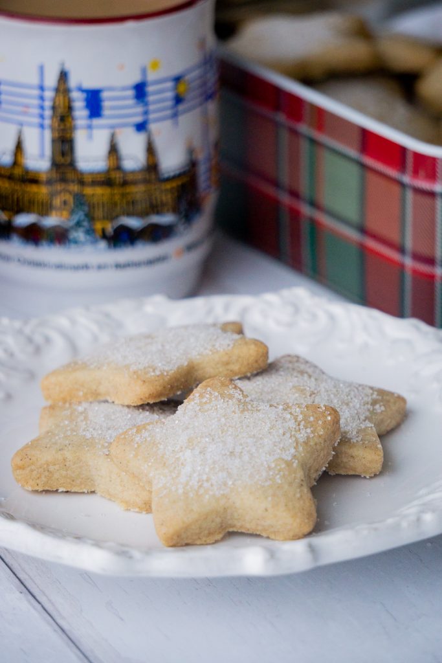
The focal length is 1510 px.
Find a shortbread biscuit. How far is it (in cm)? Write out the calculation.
Position in the image: (230, 465)
Opposite edges: (120, 467), (329, 458)
Apparent size = √((329 - 120)² + (467 - 458)²) = 209 px
Physical size ≈ 5.7 cm
Distance = focal length · physical size / apparent size = 1510 · 5.7 / 209 = 41.2 cm
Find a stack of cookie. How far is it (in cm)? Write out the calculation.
Position in the image: (202, 436)
Opposite edges: (22, 447), (391, 428)
Apparent size = √((391 - 22)² + (447 - 428)²) = 369 px
Physical size ≈ 10.6 cm
Distance = focal length · physical size / apparent size = 1510 · 10.6 / 369 = 43.4 cm
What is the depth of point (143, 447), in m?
0.422
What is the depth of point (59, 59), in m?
0.513
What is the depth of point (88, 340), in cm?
51.5
